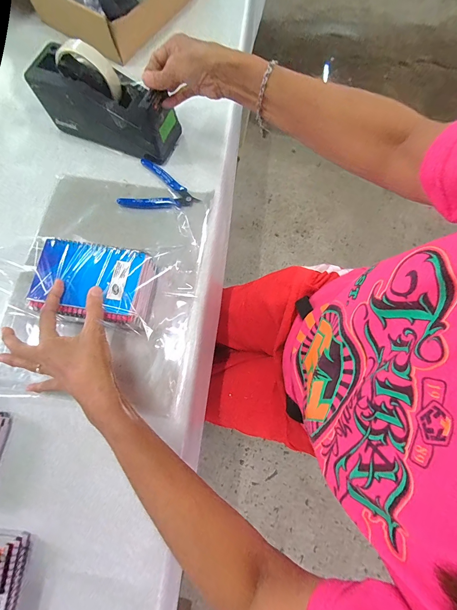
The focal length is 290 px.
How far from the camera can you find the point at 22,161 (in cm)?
45.3

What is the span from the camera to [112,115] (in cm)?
40.6

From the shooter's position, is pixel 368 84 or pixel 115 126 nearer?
pixel 115 126

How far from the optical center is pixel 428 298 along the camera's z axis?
0.200m

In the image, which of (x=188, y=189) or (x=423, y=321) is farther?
(x=188, y=189)

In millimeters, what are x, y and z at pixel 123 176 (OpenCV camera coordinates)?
(-167, -204, 454)

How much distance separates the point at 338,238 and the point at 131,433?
123.4cm

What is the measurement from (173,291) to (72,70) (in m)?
0.329

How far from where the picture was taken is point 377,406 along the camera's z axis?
0.712 feet

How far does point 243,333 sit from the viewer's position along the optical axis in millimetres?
574

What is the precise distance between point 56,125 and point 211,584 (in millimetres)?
622

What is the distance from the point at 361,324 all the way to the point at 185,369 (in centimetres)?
22.7

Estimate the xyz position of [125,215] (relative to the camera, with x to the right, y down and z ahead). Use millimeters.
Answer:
(-157, -136, 436)

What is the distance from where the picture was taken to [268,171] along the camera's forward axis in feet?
4.410

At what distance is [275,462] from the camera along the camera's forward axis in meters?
1.052

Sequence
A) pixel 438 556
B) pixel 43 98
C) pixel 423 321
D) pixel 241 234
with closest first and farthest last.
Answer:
pixel 438 556 → pixel 423 321 → pixel 43 98 → pixel 241 234

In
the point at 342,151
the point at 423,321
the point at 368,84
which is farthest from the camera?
the point at 368,84

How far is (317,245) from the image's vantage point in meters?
1.276

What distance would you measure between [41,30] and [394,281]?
0.740 meters

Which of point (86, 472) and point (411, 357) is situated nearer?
point (411, 357)

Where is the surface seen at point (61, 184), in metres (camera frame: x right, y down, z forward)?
(-0.261, -0.187, 0.444)

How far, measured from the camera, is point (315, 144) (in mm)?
349

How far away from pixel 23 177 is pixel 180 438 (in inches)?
17.97
